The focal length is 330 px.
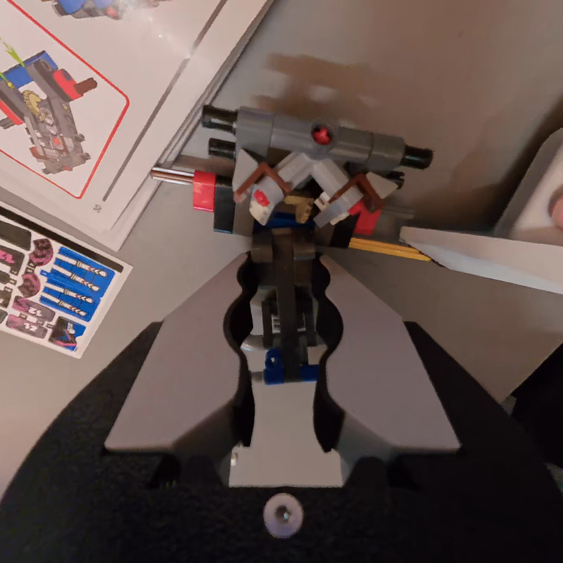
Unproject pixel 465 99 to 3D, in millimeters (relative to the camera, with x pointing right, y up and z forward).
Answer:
(68, 67, 122)

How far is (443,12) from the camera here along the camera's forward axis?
0.11 metres

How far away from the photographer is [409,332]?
9.1cm

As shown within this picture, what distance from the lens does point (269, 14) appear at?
107 millimetres

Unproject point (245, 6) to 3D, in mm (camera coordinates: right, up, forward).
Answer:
(-10, 73, 90)

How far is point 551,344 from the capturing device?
0.20 m

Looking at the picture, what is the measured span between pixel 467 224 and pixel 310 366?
98 millimetres

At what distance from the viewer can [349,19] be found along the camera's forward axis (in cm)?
10.8

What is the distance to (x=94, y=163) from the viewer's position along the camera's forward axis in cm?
12.1

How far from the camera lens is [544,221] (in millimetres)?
113

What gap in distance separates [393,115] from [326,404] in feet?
0.36

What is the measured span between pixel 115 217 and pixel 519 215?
0.16 meters

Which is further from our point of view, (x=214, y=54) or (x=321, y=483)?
(x=321, y=483)

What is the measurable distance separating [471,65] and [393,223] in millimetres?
62

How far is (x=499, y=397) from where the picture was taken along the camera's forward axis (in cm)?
23.3

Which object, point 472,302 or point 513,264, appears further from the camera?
point 472,302

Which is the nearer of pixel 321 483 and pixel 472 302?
pixel 472 302
